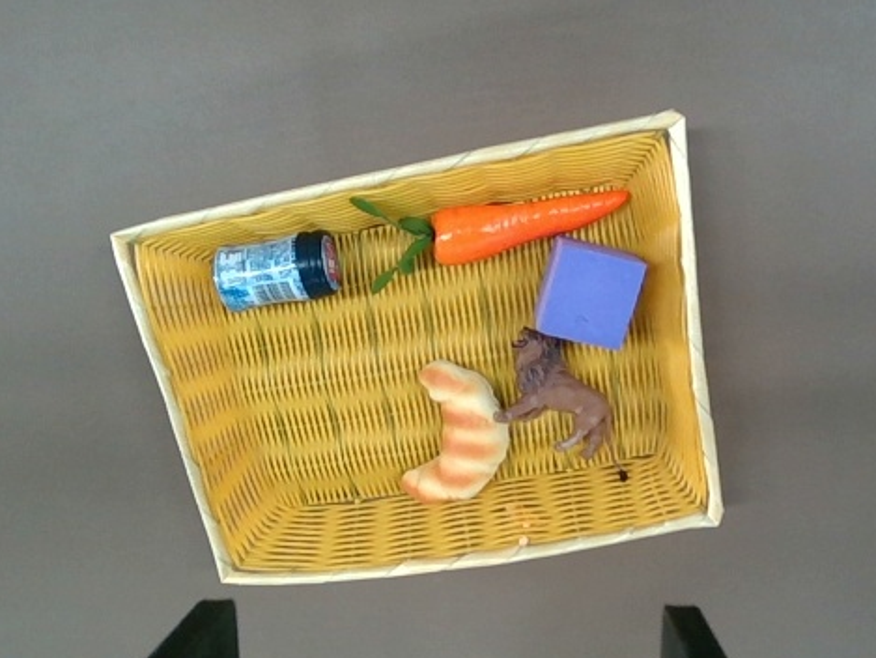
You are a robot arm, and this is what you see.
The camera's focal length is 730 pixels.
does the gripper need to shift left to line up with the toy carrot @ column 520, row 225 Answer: no
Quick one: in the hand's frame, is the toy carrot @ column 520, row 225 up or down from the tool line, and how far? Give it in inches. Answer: The up/down move of the end effector in its own frame that lines it up with the toy carrot @ column 520, row 225 is 4.4 inches up.
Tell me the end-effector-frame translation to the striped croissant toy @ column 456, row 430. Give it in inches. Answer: The gripper should go 0.9 inches to the left, 1.6 inches down and 15.0 inches forward.
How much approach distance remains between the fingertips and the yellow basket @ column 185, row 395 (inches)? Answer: That'd be 14.7 inches.
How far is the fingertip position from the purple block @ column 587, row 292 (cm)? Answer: The gap is 34.6 centimetres.
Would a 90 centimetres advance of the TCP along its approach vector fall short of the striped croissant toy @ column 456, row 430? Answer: no
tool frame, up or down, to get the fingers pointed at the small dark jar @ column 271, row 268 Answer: In gripper coordinates, the vertical direction toward the small dark jar @ column 271, row 268 is up.
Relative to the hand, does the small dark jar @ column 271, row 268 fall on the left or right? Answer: Looks like left.
